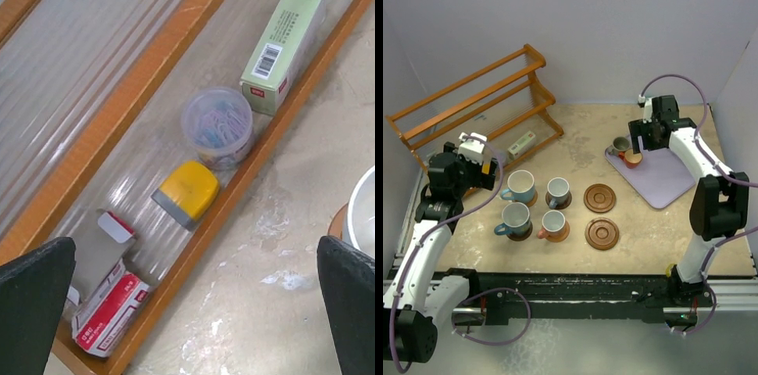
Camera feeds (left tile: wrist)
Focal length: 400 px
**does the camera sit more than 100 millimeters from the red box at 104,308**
yes

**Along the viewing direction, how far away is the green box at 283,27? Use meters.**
0.332 meters

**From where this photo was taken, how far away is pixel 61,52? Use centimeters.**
26.6 centimeters

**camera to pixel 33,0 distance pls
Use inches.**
11.2 inches

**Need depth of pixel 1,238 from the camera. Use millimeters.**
236 millimeters

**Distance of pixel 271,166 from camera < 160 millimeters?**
no

